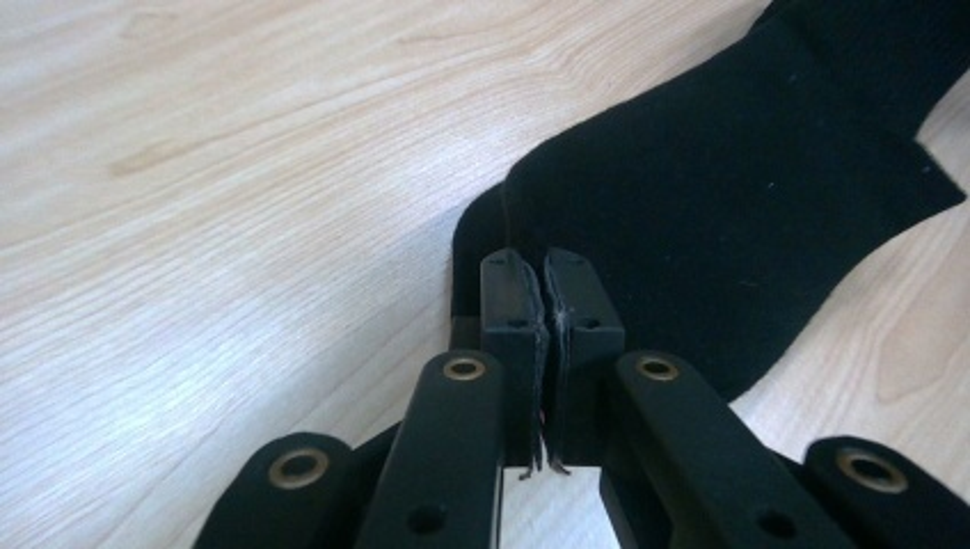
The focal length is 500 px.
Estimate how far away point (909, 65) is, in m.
0.222
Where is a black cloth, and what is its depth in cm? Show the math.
Pixel: (733, 186)
Opposite edges: (652, 92), (828, 291)
Size in pixels = sqrt((828 - 652)^2 + (291 - 92)^2) = 266 px
Real size ≈ 10.2 cm
Distance from the camera = focal length * real size / size in pixels = 500 * 10.2 / 266 = 19.2 cm
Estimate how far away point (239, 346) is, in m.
0.145
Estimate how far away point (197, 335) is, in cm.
14.4
